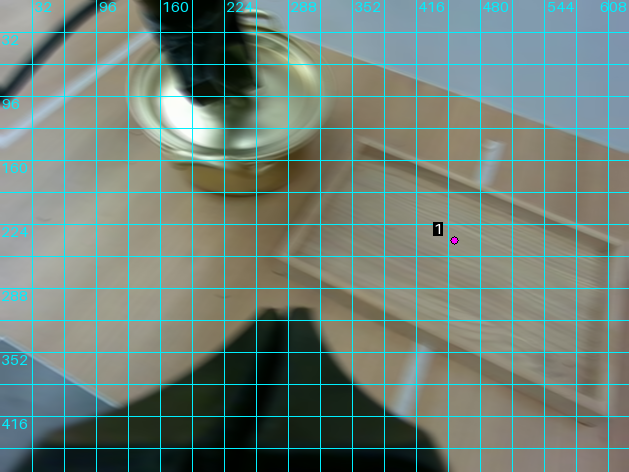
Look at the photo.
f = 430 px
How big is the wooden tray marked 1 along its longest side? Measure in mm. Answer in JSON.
{"answer_mm": 261}
